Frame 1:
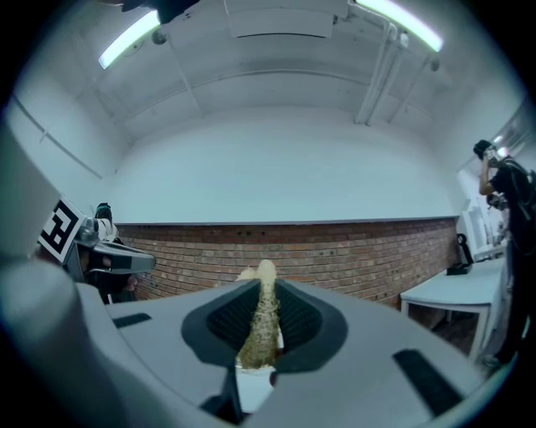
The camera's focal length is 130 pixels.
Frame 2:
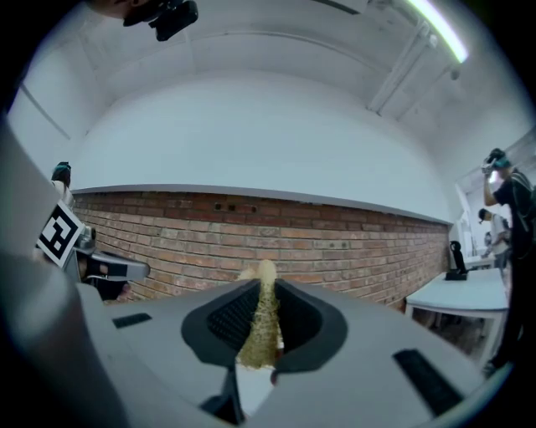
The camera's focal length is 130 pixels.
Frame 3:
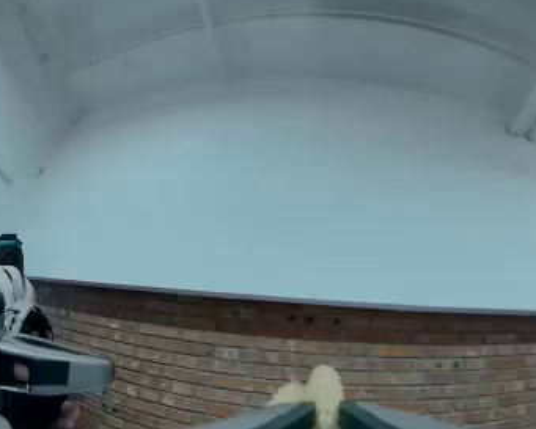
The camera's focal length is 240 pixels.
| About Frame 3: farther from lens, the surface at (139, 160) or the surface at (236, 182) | the surface at (139, 160) |
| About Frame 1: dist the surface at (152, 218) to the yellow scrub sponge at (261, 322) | 1.37 m |
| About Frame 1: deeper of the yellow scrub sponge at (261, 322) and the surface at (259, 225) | the surface at (259, 225) |
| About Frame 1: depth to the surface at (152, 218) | 0.94 m |
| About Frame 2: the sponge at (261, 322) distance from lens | 0.09 m |
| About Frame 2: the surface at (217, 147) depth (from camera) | 0.59 m |
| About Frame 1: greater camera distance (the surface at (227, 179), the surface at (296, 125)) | the surface at (296, 125) |
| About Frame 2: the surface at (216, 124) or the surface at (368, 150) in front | the surface at (216, 124) |
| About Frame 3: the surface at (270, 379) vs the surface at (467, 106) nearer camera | the surface at (270, 379) |
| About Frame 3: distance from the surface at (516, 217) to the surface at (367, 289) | 0.95 m |
